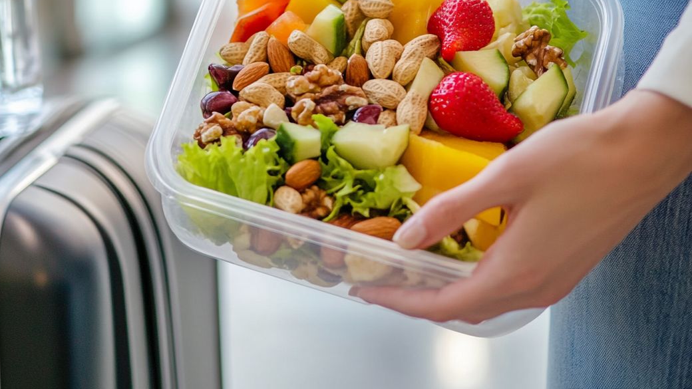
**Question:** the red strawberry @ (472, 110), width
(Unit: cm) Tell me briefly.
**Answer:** The red strawberry @ (472, 110) measures 3 centimetres across.

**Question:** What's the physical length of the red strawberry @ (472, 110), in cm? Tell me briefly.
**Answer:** At its longest, the red strawberry @ (472, 110) measures roughly 4 centimetres.

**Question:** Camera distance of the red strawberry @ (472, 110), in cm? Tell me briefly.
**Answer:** The depth of the red strawberry @ (472, 110) is 61 centimetres.

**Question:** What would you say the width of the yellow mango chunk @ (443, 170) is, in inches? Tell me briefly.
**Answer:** From the image, the width of the yellow mango chunk @ (443, 170) is estimated at 1 inch.

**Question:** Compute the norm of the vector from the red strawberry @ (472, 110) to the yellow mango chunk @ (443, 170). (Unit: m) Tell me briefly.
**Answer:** The distance of the red strawberry @ (472, 110) from the yellow mango chunk @ (443, 170) is about 0.03 metres.

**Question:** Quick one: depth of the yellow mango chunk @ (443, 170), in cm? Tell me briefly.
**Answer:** The distance between the lens and the yellow mango chunk @ (443, 170) is 60 centimetres.

